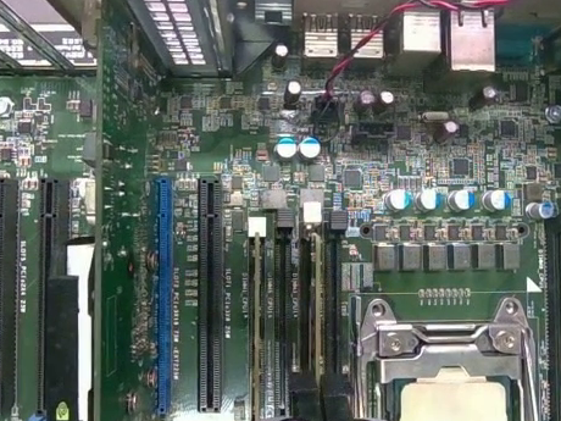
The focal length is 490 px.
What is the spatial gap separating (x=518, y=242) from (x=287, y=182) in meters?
0.10

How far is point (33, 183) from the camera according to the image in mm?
194

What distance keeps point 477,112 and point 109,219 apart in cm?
15.5

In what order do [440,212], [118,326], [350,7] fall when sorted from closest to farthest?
[118,326] → [350,7] → [440,212]

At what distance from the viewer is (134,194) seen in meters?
0.15

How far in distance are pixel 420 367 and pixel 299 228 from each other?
0.07 metres

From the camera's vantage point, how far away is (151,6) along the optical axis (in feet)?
0.45

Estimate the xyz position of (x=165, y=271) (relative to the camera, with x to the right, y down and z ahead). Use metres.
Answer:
(-0.045, 0.024, 0.190)

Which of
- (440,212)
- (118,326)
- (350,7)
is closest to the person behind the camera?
(118,326)

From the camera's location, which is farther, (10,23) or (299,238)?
(299,238)

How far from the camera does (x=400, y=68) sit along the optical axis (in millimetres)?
193

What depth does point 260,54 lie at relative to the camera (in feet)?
0.66

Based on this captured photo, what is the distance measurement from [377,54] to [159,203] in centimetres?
10.2

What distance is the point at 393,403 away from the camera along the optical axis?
7.53 inches

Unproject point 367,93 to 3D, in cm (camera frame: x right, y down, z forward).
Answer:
(3.4, -4.6, 18.9)

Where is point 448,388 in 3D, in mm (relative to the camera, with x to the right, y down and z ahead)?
(66, 71, 190)

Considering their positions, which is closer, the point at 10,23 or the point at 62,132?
the point at 10,23

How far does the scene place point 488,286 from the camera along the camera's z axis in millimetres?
199

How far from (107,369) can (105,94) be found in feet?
0.24

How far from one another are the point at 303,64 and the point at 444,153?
70 millimetres

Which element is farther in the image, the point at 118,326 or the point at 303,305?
the point at 303,305

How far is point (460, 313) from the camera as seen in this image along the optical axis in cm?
19.8

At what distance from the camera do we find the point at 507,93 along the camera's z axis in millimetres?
204
